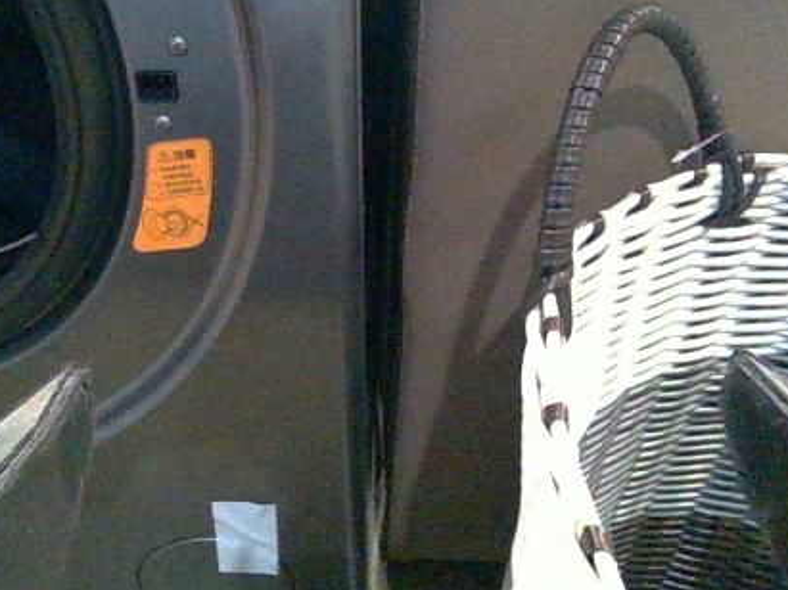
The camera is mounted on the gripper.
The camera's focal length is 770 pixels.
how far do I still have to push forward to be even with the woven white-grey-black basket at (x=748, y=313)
22.2 centimetres along the approach axis.
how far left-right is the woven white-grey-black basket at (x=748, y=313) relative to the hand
That's 19.9 centimetres to the right.
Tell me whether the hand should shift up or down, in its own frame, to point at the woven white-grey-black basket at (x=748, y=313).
Go down.
